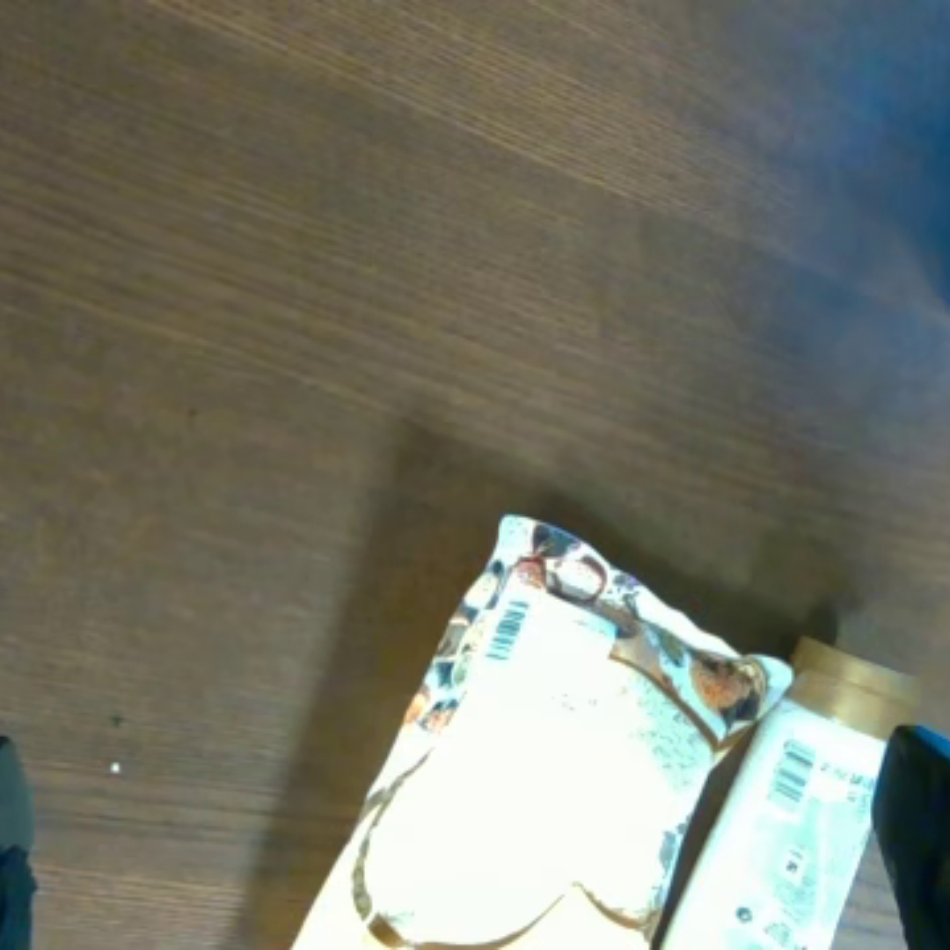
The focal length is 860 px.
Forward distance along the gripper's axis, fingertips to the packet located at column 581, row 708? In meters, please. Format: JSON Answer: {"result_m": 0.169}
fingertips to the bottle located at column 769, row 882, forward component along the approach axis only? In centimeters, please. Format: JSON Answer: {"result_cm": 15.4}
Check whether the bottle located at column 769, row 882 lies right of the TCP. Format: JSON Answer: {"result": true}
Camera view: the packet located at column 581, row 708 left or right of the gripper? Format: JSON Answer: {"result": "right"}
